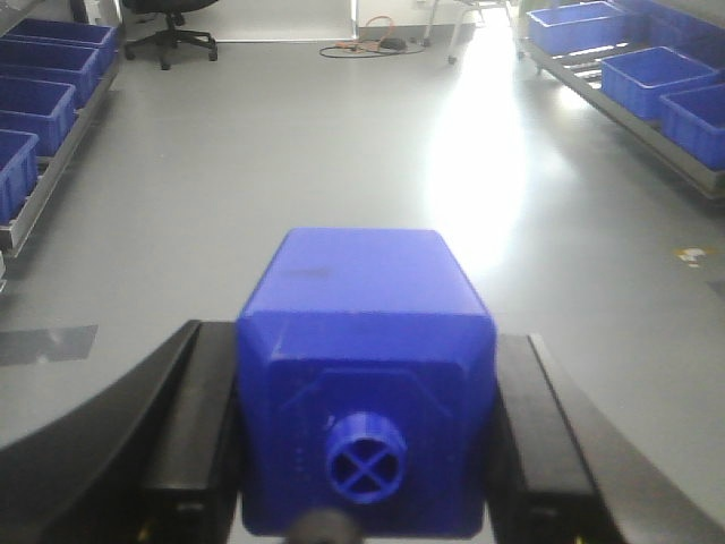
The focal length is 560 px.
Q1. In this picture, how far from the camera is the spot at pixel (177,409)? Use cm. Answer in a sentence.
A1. In camera coordinates, the spot at pixel (177,409) has a depth of 9.0 centimetres.

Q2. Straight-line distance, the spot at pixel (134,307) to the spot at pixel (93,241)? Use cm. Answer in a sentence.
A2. A string stretched from the spot at pixel (134,307) to the spot at pixel (93,241) would measure 43.8 centimetres.

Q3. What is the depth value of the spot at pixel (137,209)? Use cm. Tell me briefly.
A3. The depth of the spot at pixel (137,209) is 217.7 centimetres.

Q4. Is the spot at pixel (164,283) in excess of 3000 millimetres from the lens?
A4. nope

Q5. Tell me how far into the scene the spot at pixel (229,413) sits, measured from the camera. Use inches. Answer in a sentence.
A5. The z-distance from the camera to the spot at pixel (229,413) is 3.5 inches.

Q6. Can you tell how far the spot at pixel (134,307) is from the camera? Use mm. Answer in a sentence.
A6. In this image, the depth of the spot at pixel (134,307) is roughly 1698 millimetres.

